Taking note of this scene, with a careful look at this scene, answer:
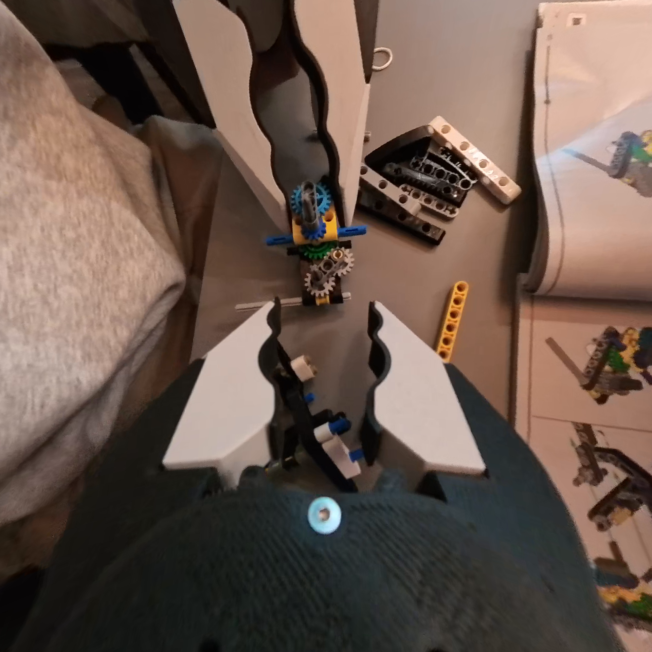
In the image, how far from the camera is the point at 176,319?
0.202m

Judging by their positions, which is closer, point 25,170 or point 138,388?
point 25,170

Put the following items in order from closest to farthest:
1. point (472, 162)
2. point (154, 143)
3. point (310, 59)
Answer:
point (310, 59)
point (472, 162)
point (154, 143)

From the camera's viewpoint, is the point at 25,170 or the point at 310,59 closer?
the point at 310,59

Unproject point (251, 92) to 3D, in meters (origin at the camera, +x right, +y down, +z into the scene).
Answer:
(-0.033, -0.104, 0.122)

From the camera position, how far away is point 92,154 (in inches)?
6.63

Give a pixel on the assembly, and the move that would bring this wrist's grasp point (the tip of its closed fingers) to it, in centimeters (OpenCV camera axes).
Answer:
(317,247), offset (-0.5, -3.0, 0.2)

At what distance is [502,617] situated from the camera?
39 mm

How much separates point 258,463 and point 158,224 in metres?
0.200

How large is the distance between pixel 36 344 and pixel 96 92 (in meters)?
0.324

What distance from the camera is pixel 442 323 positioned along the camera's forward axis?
6.26 inches

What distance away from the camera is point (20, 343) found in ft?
0.444

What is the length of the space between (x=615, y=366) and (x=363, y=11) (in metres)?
0.205

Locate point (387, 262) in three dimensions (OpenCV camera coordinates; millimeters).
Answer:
(39, -40, 172)

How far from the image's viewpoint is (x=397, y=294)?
0.555ft

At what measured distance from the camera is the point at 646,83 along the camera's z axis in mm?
152

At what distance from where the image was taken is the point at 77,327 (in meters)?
0.150

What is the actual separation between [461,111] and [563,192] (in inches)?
3.32
